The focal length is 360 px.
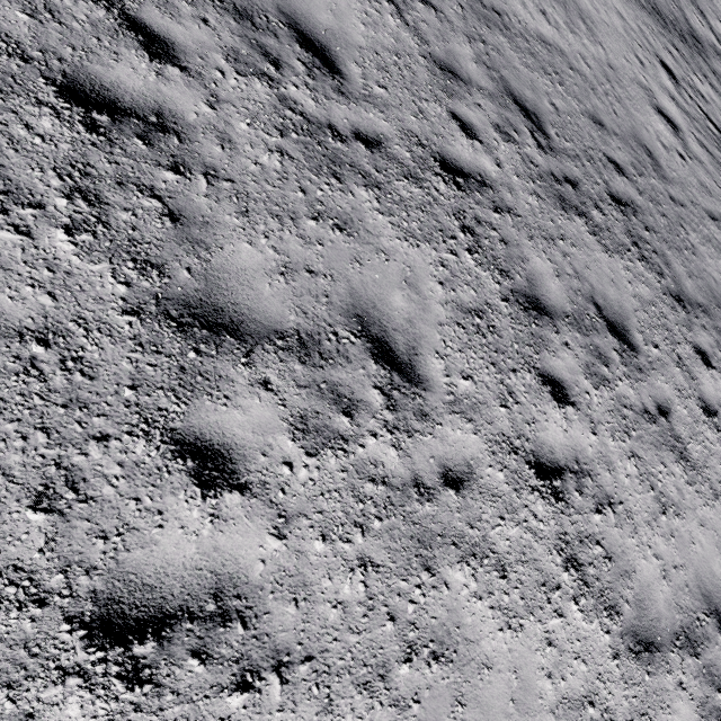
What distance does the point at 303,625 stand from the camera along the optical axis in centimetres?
271

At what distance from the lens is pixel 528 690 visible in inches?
132

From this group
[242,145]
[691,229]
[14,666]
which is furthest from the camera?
[691,229]

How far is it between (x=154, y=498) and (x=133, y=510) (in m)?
0.14

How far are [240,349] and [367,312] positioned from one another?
1341mm

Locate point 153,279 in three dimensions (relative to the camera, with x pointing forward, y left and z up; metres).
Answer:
(2.92, 1.67, 0.65)

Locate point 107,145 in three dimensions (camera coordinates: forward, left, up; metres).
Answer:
(3.08, 2.16, 1.83)

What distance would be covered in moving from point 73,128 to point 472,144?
16.1 ft

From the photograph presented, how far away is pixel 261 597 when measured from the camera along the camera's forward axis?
8.68 feet

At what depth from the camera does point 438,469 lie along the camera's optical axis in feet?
11.7

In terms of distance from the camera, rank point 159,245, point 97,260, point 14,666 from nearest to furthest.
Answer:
point 14,666, point 97,260, point 159,245

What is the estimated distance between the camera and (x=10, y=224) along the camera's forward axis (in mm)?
2602

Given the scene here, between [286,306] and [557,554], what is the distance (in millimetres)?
3860

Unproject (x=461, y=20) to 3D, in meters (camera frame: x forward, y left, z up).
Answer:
(6.50, -1.82, 6.12)

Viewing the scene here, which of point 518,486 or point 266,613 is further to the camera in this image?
point 518,486

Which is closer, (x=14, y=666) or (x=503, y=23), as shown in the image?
(x=14, y=666)

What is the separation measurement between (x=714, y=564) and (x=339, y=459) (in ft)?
18.8

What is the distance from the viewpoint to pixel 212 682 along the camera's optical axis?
2396 millimetres

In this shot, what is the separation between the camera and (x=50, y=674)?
2096mm

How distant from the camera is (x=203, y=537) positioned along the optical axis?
2590 mm

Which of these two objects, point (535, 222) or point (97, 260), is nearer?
point (97, 260)

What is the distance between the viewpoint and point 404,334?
3.85 m

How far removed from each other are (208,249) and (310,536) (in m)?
2.59
